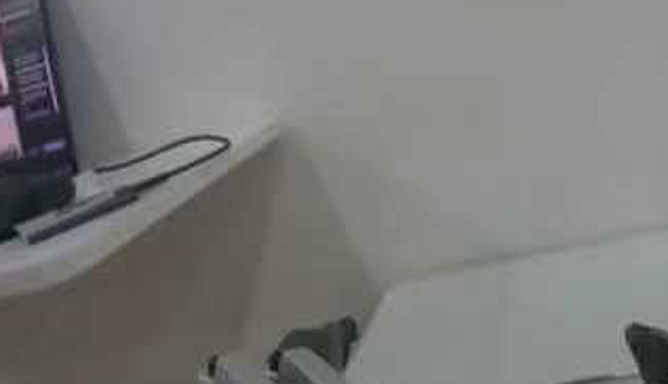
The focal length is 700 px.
Q1. Depth reading at the point at x=1, y=127? (in cm) Digits only.
A1. 83.2

Q2. Can you tell how far the point at x=119, y=171 is from the camera? (in cm) Digits only.
A2. 69.2

Q3. Which is nearer to us in this shot, the point at x=656, y=127 or the point at x=13, y=9?
A3. point at x=656, y=127

Q4. Between the point at x=192, y=262 and the point at x=32, y=266, which is at greater depth?
A4. point at x=192, y=262

Q5. How far does the camera sit from the point at x=15, y=102? (in cm) Digits only.
A5. 82.5

